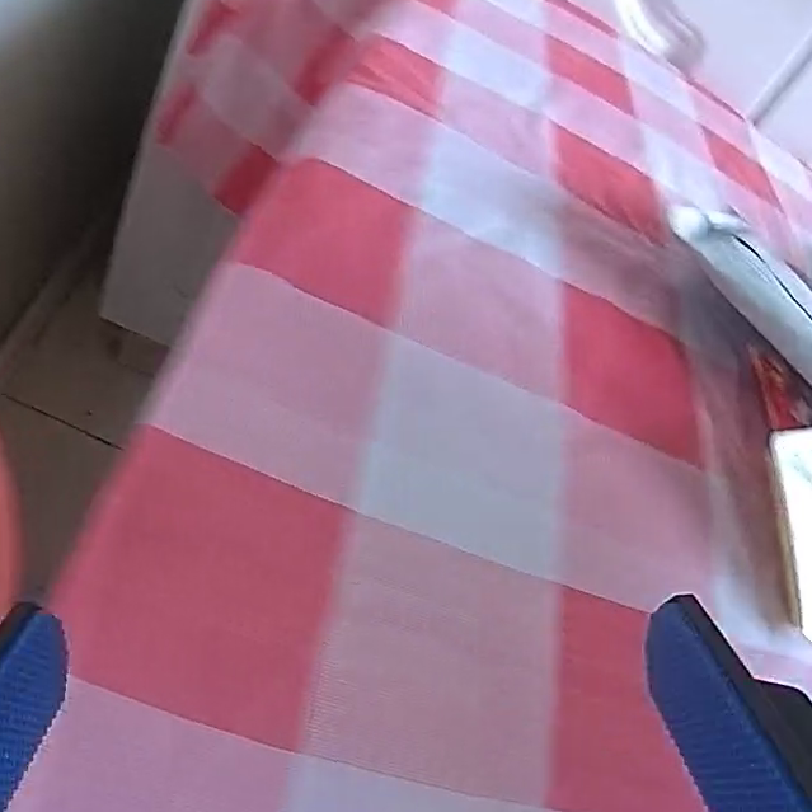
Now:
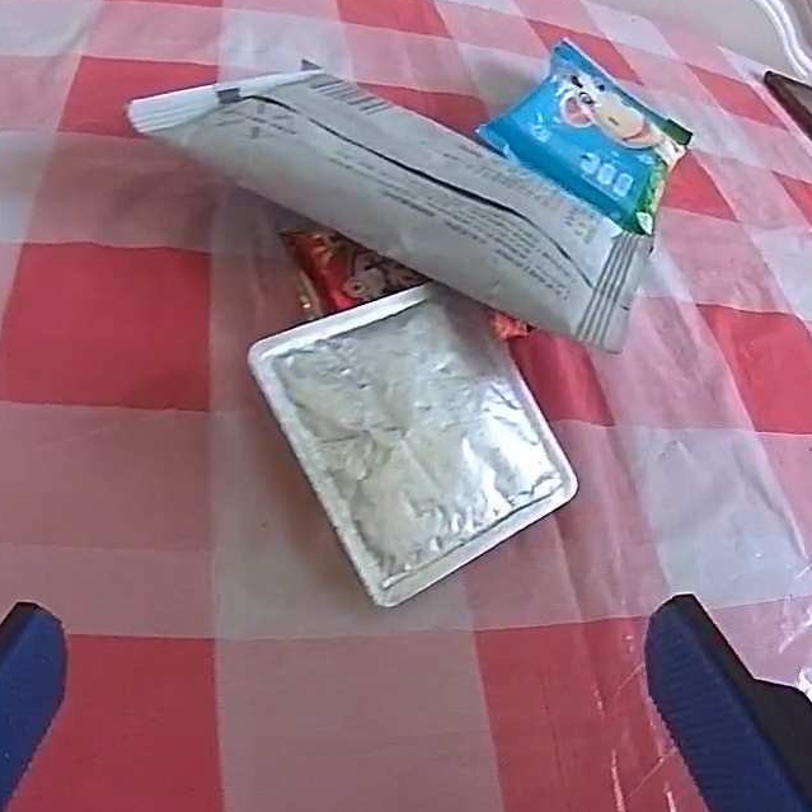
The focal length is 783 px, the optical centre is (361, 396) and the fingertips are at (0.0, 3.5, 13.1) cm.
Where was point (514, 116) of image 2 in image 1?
out of view
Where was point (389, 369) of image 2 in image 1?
out of view
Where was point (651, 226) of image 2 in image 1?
out of view
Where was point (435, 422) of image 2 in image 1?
out of view
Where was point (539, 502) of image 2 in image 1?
out of view
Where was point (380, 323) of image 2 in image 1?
out of view
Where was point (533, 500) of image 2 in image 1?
out of view
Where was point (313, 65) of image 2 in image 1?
[732, 212]
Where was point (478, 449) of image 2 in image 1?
out of view
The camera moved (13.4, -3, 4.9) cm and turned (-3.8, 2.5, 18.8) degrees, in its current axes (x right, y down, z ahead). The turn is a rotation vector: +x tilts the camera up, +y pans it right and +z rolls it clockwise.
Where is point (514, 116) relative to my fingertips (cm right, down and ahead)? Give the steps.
Match in image 1: out of view, so can't triangulate
Depth by eye: about 26.9 cm
Right of the camera: about 5.5 cm
Down from the camera: about -10.2 cm
Offset = (right, down, depth) - fingertips = (5.5, -10.2, 26.9) - (0.0, 3.5, 13.1) = (5.5, -13.7, 13.8) cm
Between the fingers? no
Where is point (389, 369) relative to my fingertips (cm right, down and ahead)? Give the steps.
Match in image 1: out of view, so can't triangulate
Depth by eye: about 17.9 cm
Right of the camera = (x - centre x) * depth / focal length = (389 - 361) * 17.9 / 783 = 0.6 cm
Down from the camera = (y - centre y) * depth / focal length = (369 - 396) * 17.9 / 783 = -0.6 cm
Offset = (right, down, depth) - fingertips = (0.6, -0.6, 17.9) - (0.0, 3.5, 13.1) = (0.6, -4.1, 4.8) cm
Between the fingers? no
